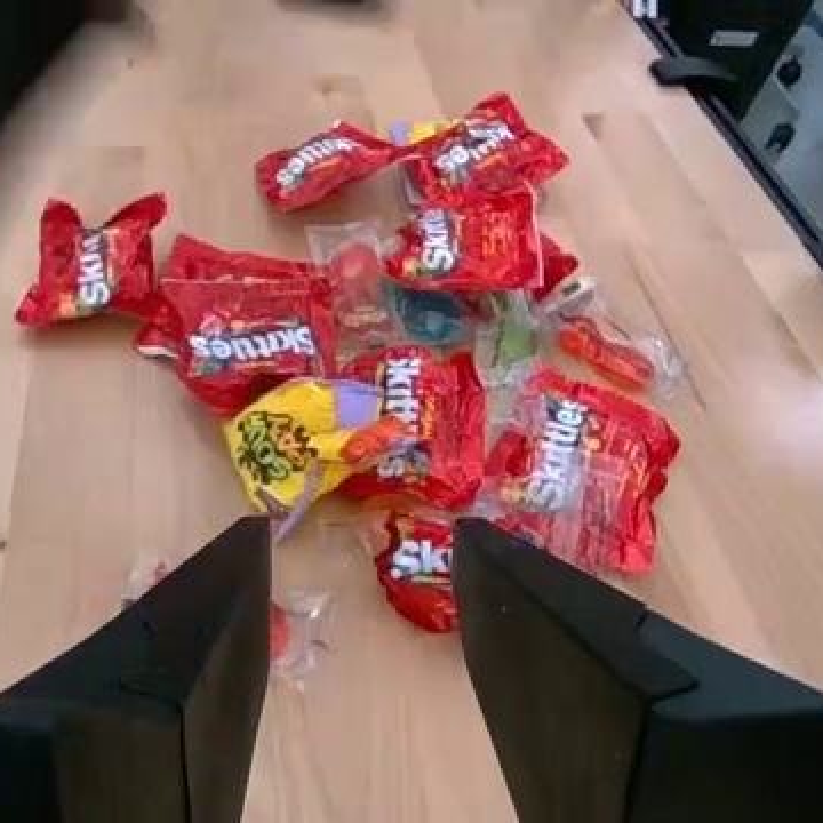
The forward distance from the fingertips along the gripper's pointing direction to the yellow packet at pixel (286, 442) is 16.4 centimetres.
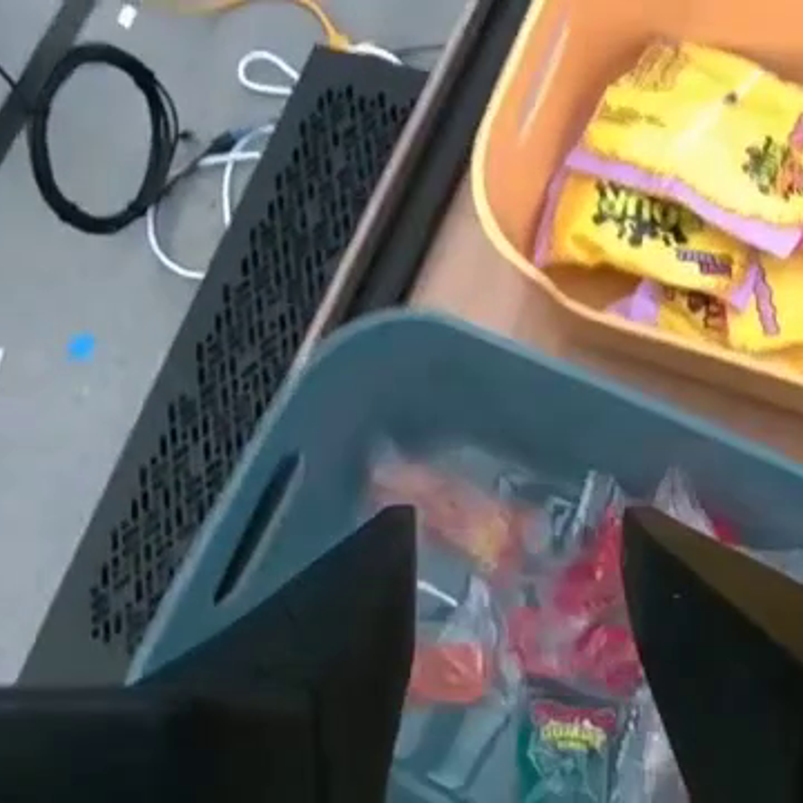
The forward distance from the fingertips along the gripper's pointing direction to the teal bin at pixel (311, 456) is 9.0 centimetres.
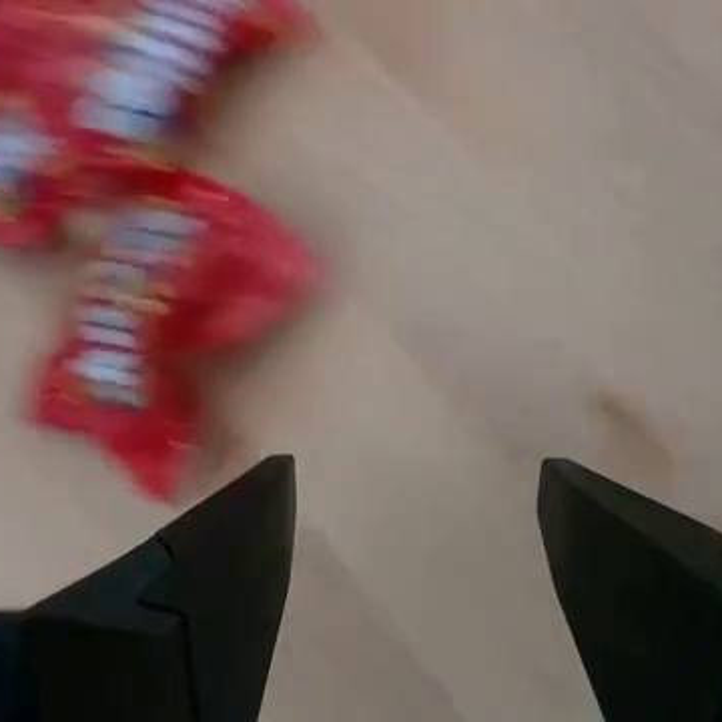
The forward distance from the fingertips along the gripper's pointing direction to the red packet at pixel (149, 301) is 5.2 centimetres.
